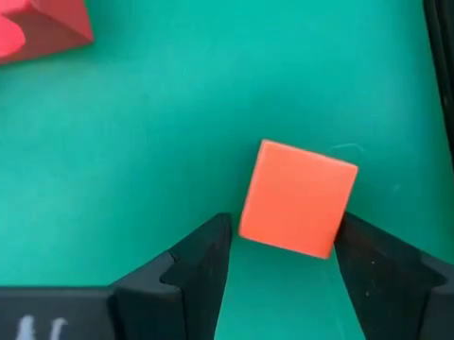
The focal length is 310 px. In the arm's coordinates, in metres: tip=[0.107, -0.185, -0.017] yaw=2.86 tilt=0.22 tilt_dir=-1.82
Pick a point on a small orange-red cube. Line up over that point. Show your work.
Small orange-red cube: pixel (299, 196)
Where the gripper would land: (280, 224)
Error right in the picture ≈ 0.004 m
Error up in the picture ≈ 0.014 m
Picture right, in the arm's axes = (cos(yaw), sin(yaw)) = (cos(2.86), sin(2.86)) = (-0.961, 0.278)
Picture up, in the arm's axes = (-sin(yaw), cos(yaw)) = (-0.278, -0.961)
Move = error right × picture right + error up × picture up = 0.004 × (-0.961, 0.278) + 0.014 × (-0.278, -0.961) = (-0.008, -0.012) m
Target = tip + move = (0.107, -0.185) + (-0.008, -0.012) = (0.099, -0.197) m
Distance to move = √((-0.008)² + (-0.012)²) = 0.014 m
Already lined up (within 0.02 m)? 0.014 < 0.02, so yes
